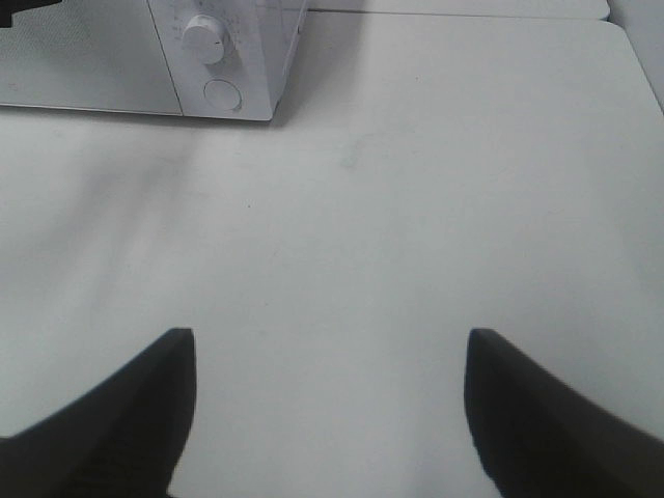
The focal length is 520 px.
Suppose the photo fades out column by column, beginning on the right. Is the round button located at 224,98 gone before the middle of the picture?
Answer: no
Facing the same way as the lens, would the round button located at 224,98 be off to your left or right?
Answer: left
